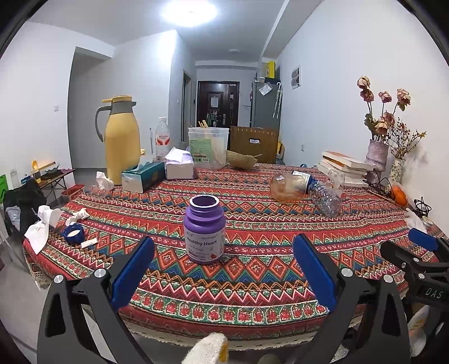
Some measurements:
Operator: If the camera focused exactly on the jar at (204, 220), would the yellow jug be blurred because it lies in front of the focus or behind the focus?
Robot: behind the focus
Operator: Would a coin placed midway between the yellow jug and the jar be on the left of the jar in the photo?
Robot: yes
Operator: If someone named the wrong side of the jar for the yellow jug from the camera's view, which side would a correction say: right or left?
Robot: left
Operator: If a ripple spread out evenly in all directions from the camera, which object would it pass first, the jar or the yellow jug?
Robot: the jar
